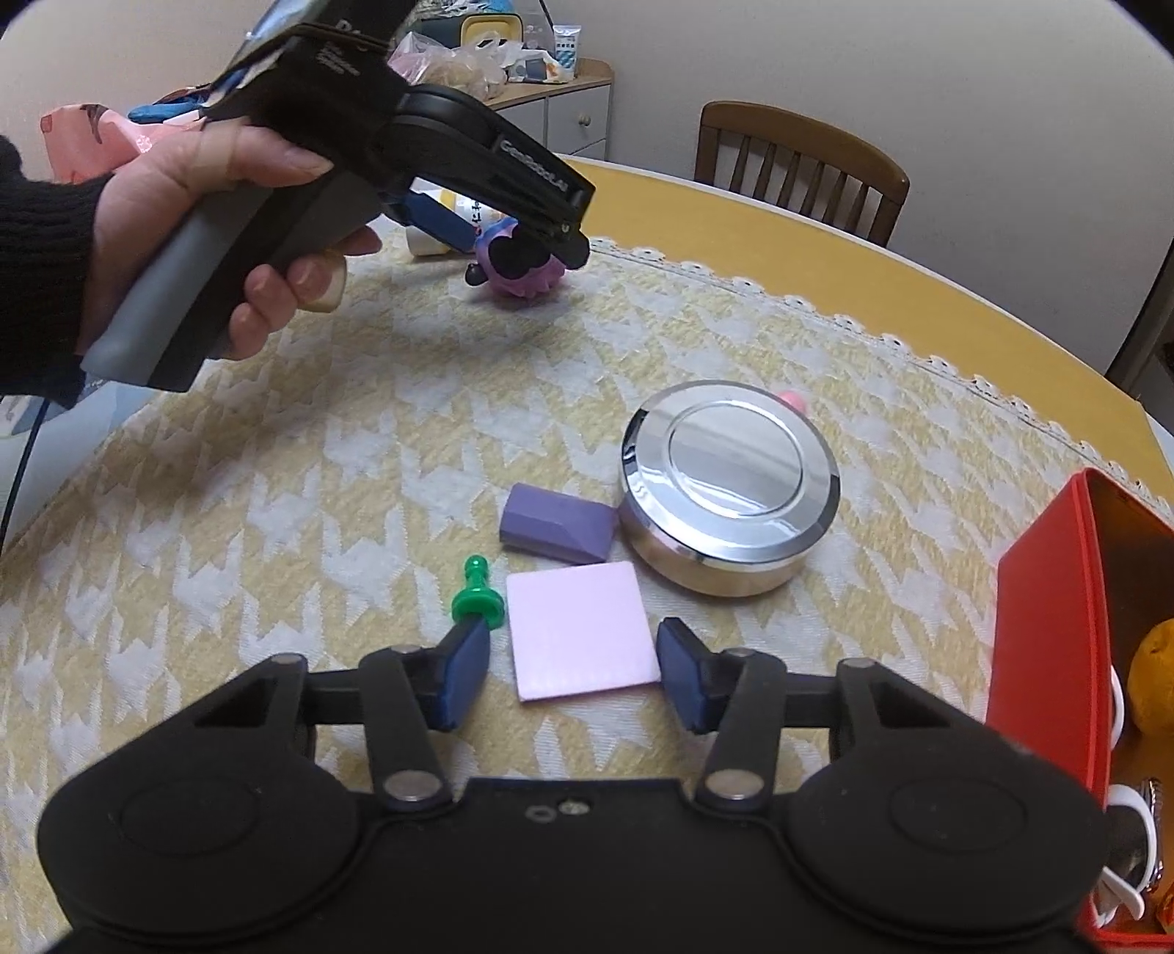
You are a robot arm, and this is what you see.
Choose which is longer in real life, the purple block at <560, 523> or the round metal tin at <731, 485>. Format: JSON Answer: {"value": "round metal tin"}
In the picture, is the toy further left or further right than the round metal tin at <731, 485>? Format: JSON Answer: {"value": "left"}
To head to the toy, should the round metal tin at <731, 485> move down or up in the image? Format: JSON Answer: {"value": "up"}
To get to the toy, which way along the depth axis does the round metal tin at <731, 485> move, closer to the camera or farther from it? Format: JSON Answer: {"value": "farther"}
Please state how far the toy at <522, 272> has to travel left/right, up/down and forward/back, in directions relative to the camera, to get to the green pawn at <478, 596>. (in mm) Roughly is fine. Count right and up and forward as positive. Format: JSON Answer: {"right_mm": -1, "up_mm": -148, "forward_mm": -105}
From what you can see on screen, is the purple block at <560, 523> up or down from the toy? Format: JSON Answer: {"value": "down"}
Tell me whether the purple block at <560, 523> has to head closer to the camera or farther from the camera to reach the toy. Format: JSON Answer: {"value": "farther"}
